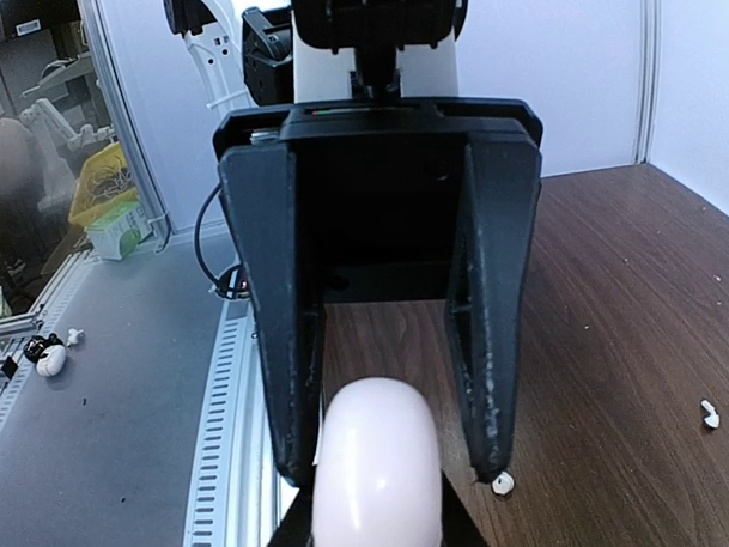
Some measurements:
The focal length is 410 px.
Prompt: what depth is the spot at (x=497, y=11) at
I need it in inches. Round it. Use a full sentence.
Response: From the viewpoint of this photo, the spot at (x=497, y=11) is 22 in away.

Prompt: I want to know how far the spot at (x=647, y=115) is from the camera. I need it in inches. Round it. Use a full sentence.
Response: The camera is separated from the spot at (x=647, y=115) by 27 in.

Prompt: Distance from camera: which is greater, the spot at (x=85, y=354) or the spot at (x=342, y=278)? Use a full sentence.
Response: Ranking the spot at (x=85, y=354) and the spot at (x=342, y=278) by depth, the farther comes out as the spot at (x=85, y=354).

